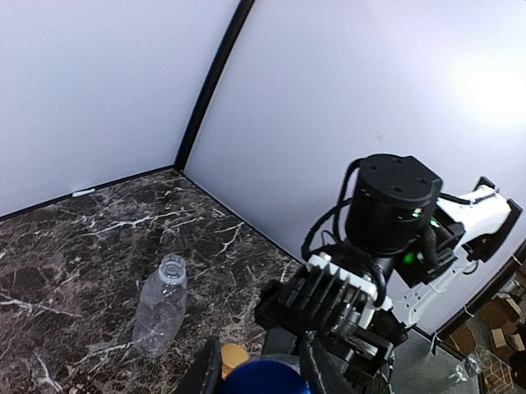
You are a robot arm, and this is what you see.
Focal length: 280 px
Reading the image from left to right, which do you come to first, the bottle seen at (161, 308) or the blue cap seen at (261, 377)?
the bottle
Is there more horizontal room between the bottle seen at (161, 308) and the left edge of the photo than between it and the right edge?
no
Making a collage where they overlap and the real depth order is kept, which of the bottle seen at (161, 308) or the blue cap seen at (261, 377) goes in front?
the blue cap
